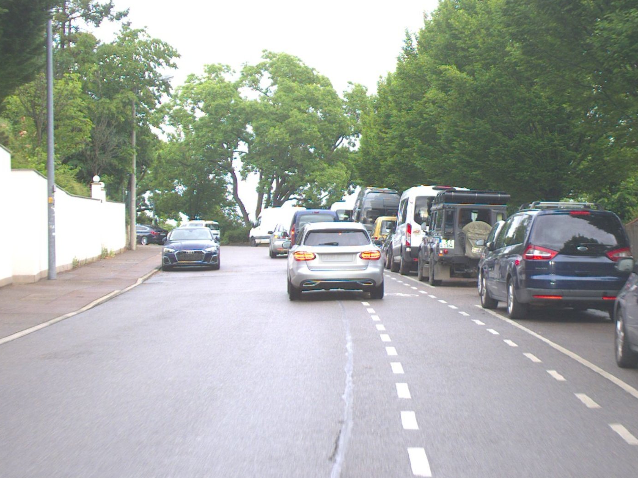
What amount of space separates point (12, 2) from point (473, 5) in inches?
440

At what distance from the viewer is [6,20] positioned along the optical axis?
39.2 m

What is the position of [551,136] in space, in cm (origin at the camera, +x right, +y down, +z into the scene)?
(607, -265, 4079)

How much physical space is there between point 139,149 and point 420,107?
3170 centimetres

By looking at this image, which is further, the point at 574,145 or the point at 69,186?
the point at 69,186

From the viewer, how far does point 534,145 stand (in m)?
36.9

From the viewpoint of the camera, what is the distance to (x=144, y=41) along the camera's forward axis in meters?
78.6

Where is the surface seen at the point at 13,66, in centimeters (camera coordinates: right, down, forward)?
(-763, -429, 3947)

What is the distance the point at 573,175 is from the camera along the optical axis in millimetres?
37015

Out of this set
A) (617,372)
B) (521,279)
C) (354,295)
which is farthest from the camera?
(354,295)

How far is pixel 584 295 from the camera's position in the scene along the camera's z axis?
2290 cm

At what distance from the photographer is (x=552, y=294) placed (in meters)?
22.9

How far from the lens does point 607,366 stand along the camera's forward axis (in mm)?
16062

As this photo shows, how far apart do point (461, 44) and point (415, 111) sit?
955cm

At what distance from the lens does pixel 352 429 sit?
11.2 m

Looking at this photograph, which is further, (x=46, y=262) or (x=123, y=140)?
(x=123, y=140)

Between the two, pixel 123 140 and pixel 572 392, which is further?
pixel 123 140

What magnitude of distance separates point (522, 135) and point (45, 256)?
12.6 metres

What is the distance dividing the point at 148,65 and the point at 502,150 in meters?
41.1

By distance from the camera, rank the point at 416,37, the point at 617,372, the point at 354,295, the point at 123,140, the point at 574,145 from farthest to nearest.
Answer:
the point at 123,140
the point at 416,37
the point at 574,145
the point at 354,295
the point at 617,372

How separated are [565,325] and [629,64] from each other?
3.83m

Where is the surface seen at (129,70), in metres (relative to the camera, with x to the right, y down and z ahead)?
(-9.30, -8.20, 77.03)

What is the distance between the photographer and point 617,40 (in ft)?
74.1
